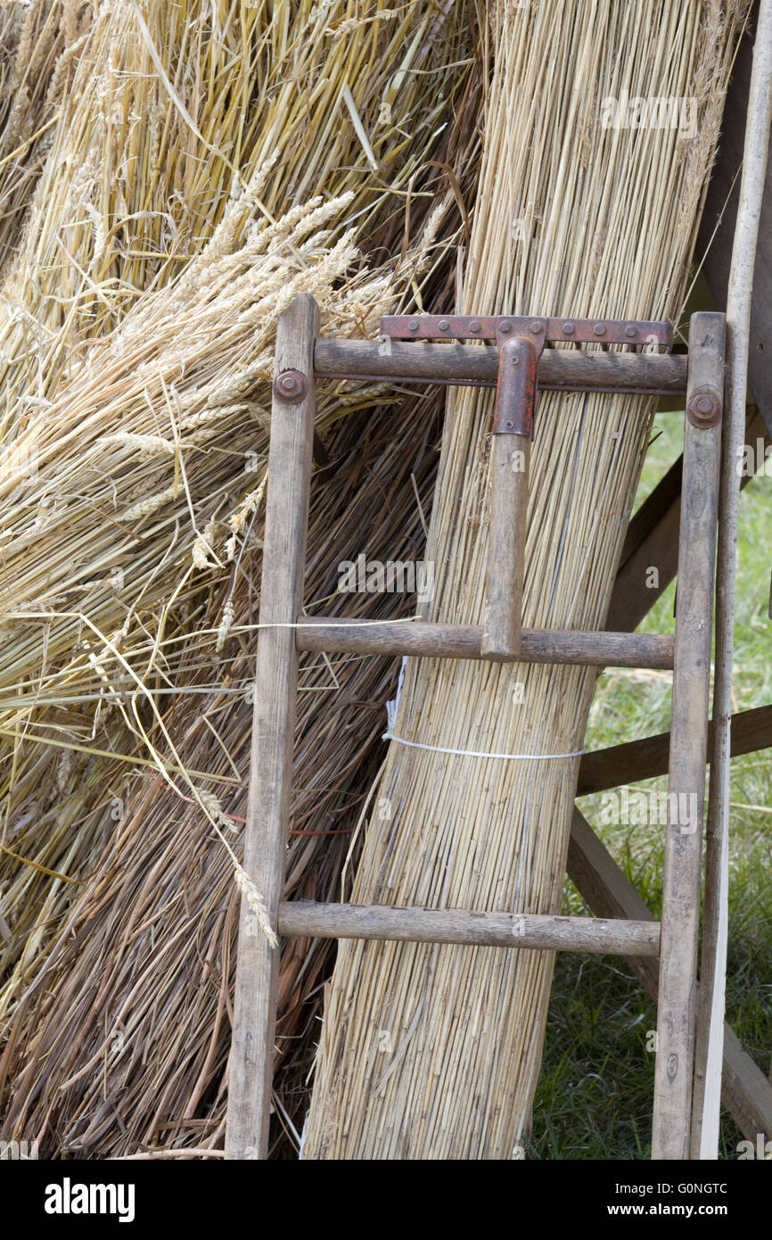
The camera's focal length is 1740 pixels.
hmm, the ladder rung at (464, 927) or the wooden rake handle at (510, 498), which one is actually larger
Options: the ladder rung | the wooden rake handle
the ladder rung
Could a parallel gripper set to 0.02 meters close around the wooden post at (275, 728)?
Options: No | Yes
No
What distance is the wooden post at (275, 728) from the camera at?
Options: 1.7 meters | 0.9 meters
1.7 meters
